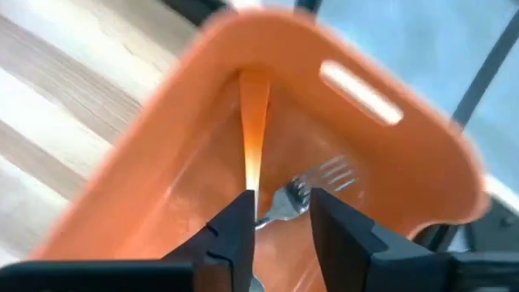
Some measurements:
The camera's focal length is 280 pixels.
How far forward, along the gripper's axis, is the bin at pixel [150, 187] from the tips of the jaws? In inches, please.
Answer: roughly 1.9 in
